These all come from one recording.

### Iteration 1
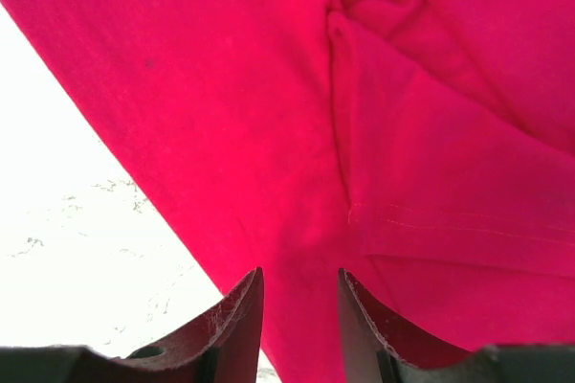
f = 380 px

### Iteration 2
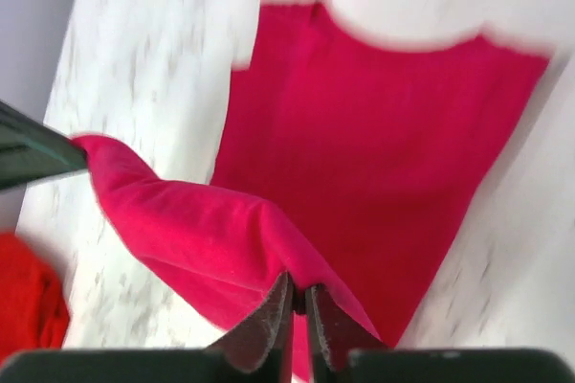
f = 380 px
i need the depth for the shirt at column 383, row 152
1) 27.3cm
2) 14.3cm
1
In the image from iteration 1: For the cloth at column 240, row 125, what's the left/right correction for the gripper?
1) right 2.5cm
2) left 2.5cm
2
